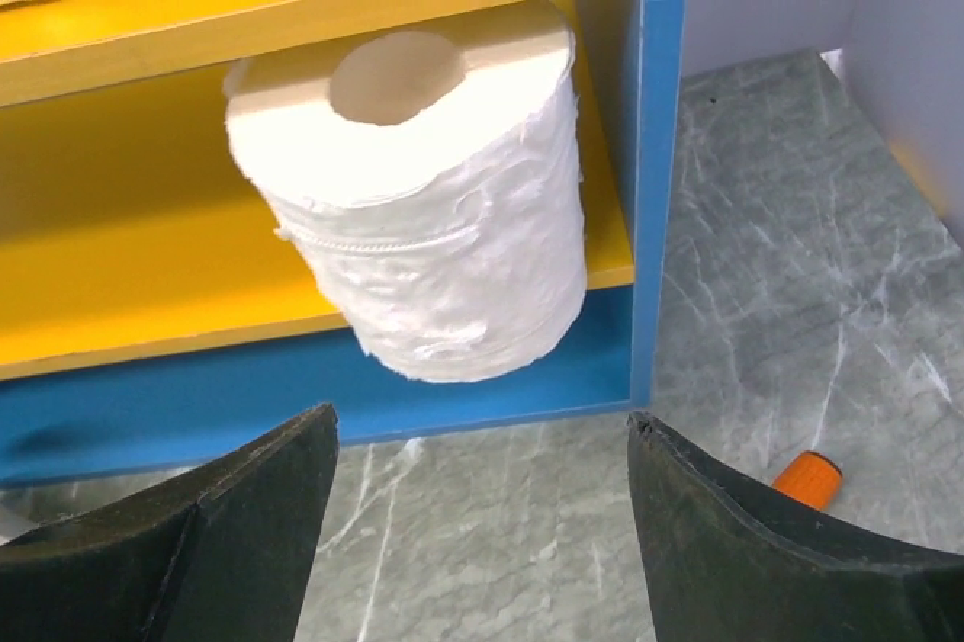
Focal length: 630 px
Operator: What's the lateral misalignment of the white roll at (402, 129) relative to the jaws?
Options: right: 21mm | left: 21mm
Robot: left: 21mm
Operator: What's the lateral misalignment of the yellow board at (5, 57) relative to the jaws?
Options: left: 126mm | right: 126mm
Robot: left: 126mm
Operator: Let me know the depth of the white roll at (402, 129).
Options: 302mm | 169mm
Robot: 169mm
